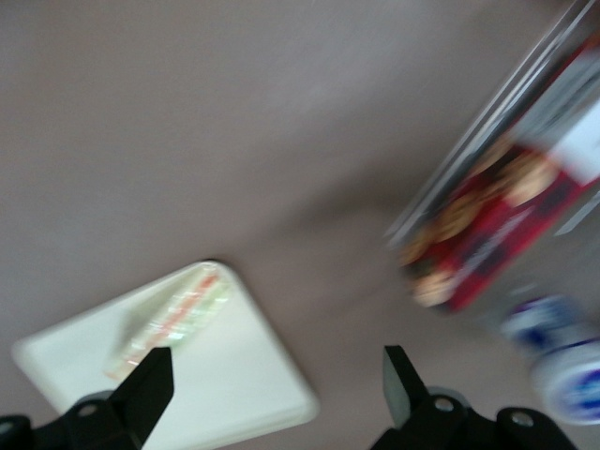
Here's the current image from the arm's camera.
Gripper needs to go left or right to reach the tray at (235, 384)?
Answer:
left
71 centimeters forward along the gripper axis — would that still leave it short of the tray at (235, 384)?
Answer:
Nope
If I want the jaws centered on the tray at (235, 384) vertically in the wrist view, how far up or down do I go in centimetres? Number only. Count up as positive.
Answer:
-20.8
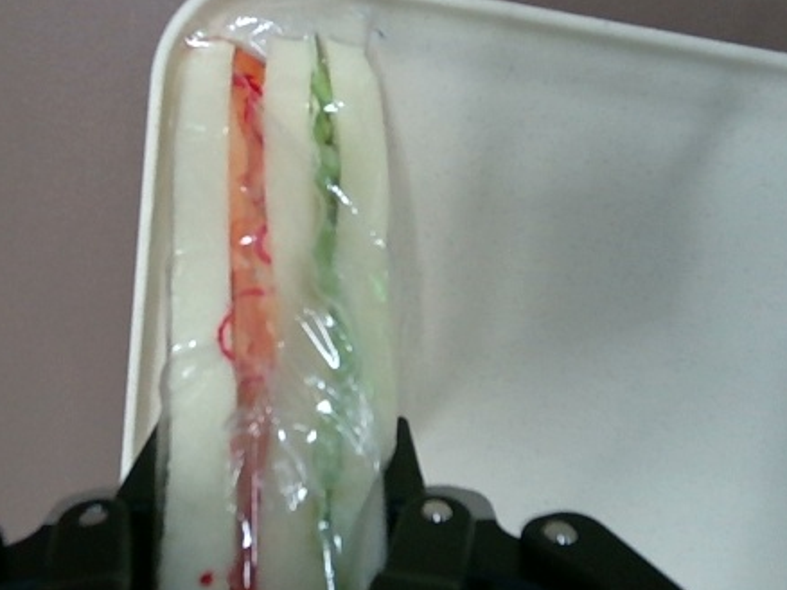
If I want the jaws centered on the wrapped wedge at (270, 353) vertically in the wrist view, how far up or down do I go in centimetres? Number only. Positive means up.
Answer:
+3.0
